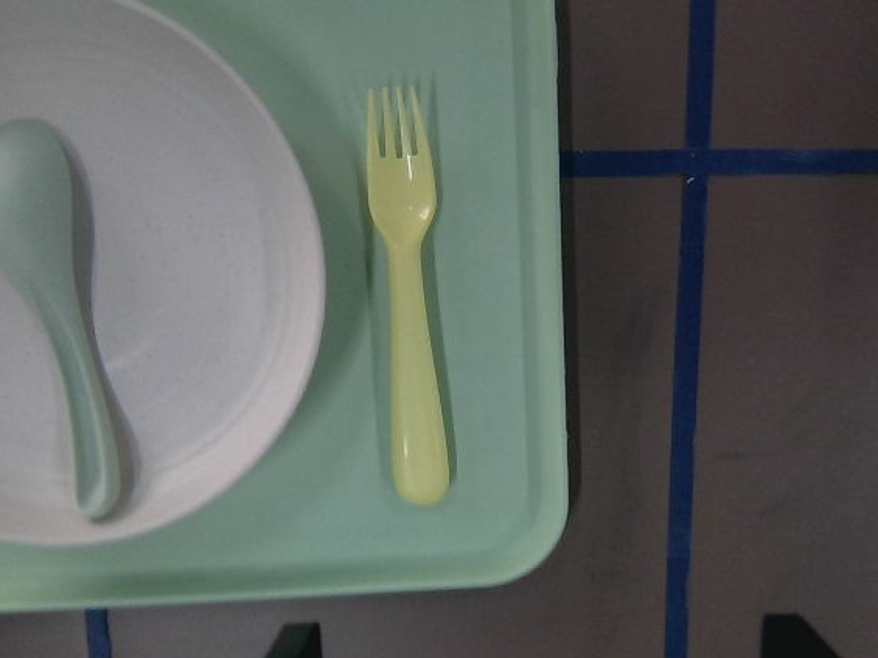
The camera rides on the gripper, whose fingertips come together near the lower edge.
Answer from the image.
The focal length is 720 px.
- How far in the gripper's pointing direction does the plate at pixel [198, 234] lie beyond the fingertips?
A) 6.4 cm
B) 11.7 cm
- B)
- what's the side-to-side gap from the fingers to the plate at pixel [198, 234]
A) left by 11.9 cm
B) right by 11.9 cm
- A)
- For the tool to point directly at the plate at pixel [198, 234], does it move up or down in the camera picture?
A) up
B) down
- A)
